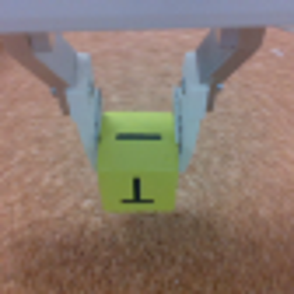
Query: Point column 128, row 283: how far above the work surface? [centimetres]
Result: 0.0 centimetres
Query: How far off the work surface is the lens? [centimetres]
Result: 20.0 centimetres
